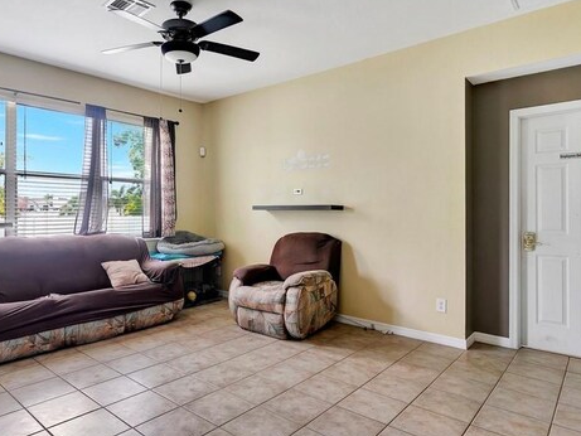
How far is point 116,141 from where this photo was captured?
471cm

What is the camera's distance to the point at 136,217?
4942 millimetres

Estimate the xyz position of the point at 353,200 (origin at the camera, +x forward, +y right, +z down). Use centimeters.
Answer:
(436, 67, -18)

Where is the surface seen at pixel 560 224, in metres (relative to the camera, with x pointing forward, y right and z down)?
(3.61, 2.29, 0.07)

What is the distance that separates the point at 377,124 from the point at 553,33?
150 cm

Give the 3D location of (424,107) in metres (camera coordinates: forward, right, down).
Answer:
(3.92, 1.25, -1.05)

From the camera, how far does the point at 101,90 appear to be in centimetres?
454

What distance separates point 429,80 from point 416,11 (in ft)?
2.45

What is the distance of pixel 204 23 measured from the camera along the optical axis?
267 cm

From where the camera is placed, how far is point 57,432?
1.99 metres

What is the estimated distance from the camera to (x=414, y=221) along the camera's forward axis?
3.96 m

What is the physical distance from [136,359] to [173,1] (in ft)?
9.48

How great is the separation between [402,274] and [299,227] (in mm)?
1356

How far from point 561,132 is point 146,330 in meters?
4.27

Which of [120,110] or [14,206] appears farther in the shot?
[120,110]

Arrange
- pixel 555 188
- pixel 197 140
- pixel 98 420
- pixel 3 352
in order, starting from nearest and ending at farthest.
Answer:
pixel 98 420 < pixel 3 352 < pixel 555 188 < pixel 197 140

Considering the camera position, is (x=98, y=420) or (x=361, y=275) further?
(x=361, y=275)

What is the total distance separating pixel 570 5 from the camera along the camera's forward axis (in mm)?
3290

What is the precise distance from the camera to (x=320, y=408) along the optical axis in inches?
96.3

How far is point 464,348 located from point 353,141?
2.32m

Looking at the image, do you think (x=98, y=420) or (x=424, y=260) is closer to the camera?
(x=98, y=420)

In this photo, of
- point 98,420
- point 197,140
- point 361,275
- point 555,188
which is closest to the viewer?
point 98,420

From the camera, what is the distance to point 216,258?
5.34m
